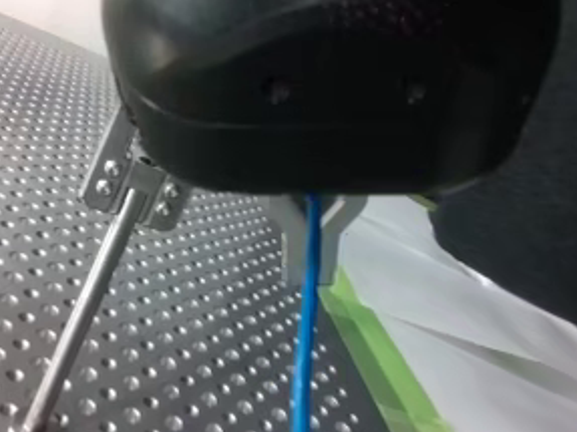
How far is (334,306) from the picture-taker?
17.98 inches

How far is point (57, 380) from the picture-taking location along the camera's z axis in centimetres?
21.7

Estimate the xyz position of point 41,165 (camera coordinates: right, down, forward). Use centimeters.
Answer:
(-17.6, -3.6, 43.1)

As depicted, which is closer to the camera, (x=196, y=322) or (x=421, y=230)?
(x=196, y=322)

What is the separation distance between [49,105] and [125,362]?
0.332 m

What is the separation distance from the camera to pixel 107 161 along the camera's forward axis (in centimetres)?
18.6

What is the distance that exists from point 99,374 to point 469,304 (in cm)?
43.6

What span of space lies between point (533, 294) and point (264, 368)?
0.543m

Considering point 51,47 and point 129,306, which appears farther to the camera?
point 51,47

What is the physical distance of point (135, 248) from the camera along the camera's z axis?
0.393 meters

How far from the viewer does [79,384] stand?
263 mm

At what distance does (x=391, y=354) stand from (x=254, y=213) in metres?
0.183

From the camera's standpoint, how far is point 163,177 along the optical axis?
0.192 metres

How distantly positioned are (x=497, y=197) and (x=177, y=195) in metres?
0.689

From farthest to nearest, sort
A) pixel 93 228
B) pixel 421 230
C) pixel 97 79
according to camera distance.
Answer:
1. pixel 421 230
2. pixel 97 79
3. pixel 93 228

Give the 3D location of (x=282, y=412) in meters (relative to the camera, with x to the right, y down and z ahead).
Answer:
(-0.003, 0.103, 0.316)

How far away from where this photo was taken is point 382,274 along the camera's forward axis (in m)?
0.577

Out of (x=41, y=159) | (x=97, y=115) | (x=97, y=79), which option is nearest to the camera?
(x=41, y=159)

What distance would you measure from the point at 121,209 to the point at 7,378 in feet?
0.349

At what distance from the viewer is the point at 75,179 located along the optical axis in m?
0.438

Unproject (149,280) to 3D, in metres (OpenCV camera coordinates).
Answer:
(-0.084, 0.039, 0.365)

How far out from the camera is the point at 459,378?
452mm

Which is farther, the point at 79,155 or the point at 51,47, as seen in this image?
the point at 51,47
